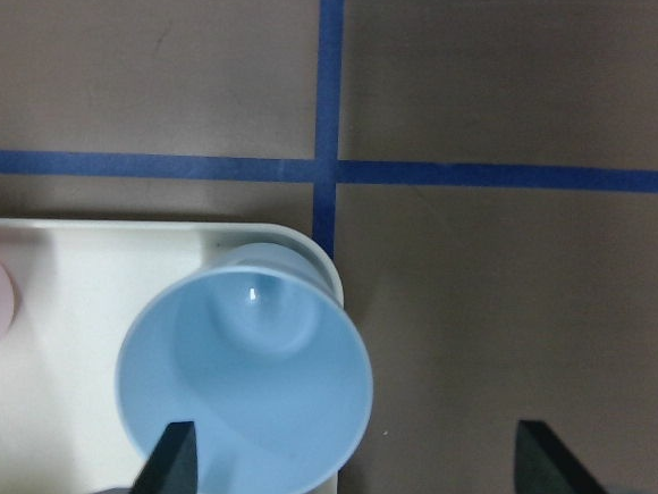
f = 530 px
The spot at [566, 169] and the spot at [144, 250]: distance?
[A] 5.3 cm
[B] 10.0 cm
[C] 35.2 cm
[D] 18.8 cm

D

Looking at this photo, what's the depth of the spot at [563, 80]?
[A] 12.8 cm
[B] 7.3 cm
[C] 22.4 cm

C

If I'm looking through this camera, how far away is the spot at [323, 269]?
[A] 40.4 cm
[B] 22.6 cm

B

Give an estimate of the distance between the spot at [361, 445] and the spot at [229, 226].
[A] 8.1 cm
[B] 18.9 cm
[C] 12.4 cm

C

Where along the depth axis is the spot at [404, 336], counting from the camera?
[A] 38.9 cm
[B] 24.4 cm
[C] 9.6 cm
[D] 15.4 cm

B

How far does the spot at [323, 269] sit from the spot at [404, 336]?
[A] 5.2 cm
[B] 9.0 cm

A

